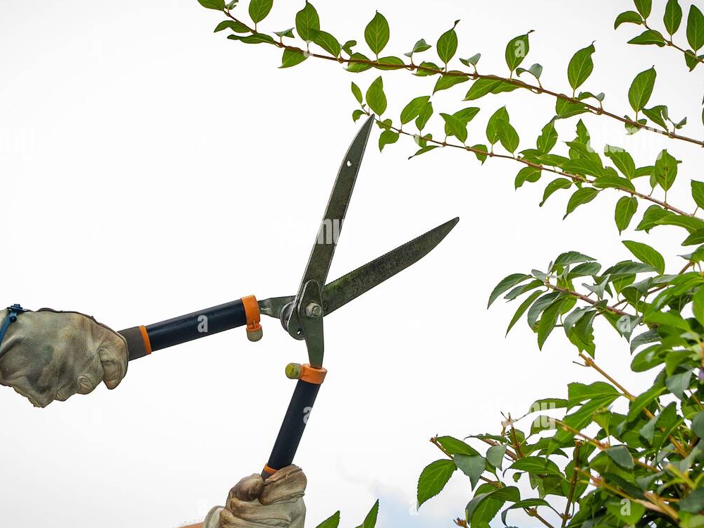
Question: what's the real distance the hedge shears at column 297, row 307 to the shear blade at column 382, row 268
Tell me briefly.
Answer: Looks like 11.0 cm.

Question: does the camera sit more than 70 cm from the blue drawstring on glove at column 1, row 336
Return a boolean.
Answer: True

Question: Distance of the shear blade at column 382, row 268 from the lens? Tell me briefly.
Answer: The shear blade at column 382, row 268 sits about 101.4 cm away.

Question: Please compute the straight-line distance between point column 41, row 325 and the black shear handle at column 194, row 326. Tell me briefly.
Answer: They're about 17.4 cm apart.

